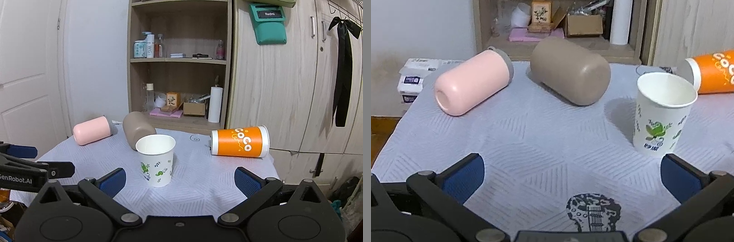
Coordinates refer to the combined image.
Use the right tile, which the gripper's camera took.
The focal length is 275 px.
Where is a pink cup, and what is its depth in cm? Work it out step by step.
Location: (473, 86)
Edges: (461, 62), (485, 100)
Apparent size = √((485 − 461)² + (100 − 62)²) = 45 px
Real size ≈ 5.9 cm
Depth = focal length × real size / apparent size = 275 × 5.9 / 45 = 36.1 cm
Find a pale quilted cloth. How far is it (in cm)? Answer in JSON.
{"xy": [536, 144], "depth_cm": 30.2}
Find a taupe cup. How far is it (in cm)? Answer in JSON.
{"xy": [570, 70], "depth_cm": 35.0}
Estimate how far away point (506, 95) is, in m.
0.391
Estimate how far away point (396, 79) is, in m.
1.148
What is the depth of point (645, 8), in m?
0.746
